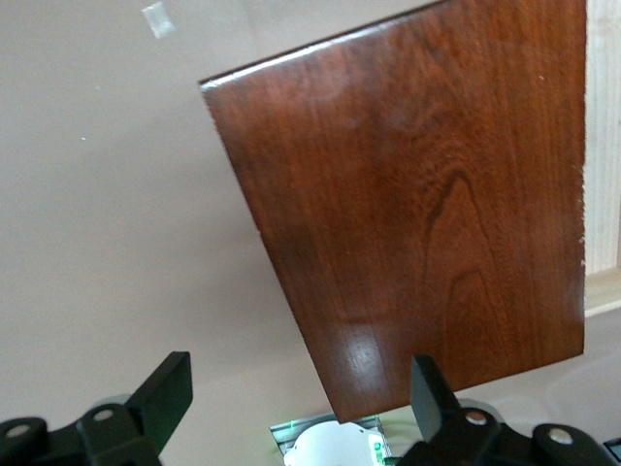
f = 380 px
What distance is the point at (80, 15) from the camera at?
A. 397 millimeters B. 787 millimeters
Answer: A.
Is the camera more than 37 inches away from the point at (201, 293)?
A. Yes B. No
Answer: B.
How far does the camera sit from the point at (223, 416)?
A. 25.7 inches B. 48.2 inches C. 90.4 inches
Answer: A.
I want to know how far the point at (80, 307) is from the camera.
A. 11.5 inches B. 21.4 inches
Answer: B.
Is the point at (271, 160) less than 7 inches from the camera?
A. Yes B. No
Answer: B.
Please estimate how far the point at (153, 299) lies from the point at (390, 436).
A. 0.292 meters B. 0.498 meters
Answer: B.
